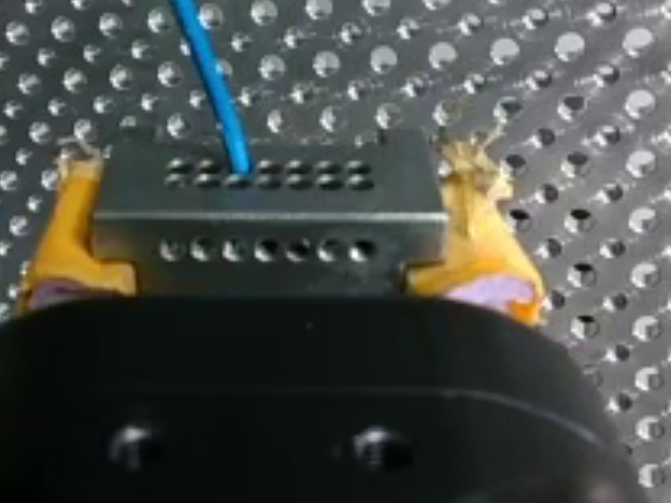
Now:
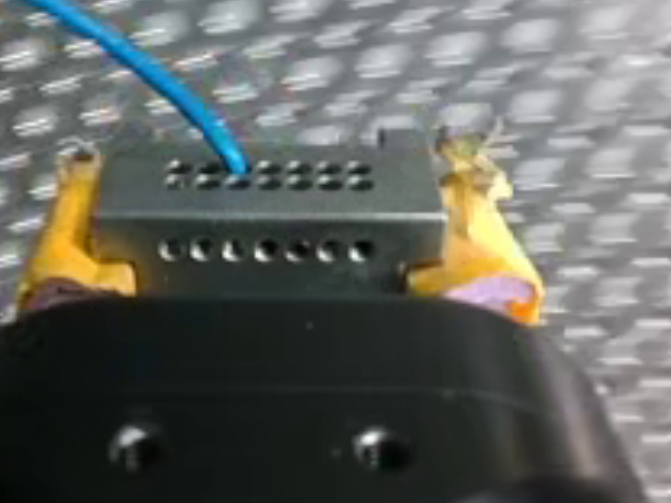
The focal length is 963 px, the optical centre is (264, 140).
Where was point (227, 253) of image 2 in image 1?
moved
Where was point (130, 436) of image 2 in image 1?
on the gripper
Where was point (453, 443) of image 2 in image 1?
on the gripper
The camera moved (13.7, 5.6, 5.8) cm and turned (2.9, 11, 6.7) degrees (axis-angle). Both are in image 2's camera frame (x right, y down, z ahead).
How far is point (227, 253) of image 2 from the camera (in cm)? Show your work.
Same point in image 1: it moved, so can't triangulate
Depth ≈ 12.2 cm
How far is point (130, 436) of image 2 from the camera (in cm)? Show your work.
Same point in image 1: it moves with the camera, so can't triangulate
Depth ≈ 7.5 cm
